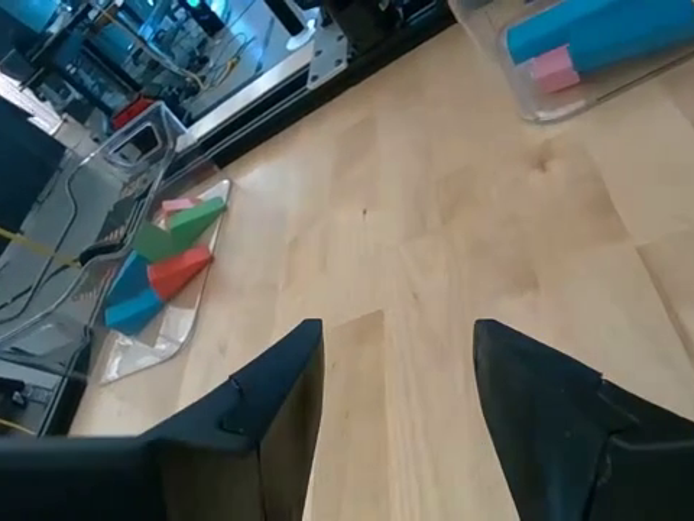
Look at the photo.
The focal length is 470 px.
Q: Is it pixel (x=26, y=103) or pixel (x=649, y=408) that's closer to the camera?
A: pixel (x=649, y=408)
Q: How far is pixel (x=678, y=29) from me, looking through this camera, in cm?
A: roughly 25.4 centimeters
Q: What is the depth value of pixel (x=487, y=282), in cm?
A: roughly 25.8 centimeters
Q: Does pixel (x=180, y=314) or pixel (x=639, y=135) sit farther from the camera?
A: pixel (x=180, y=314)
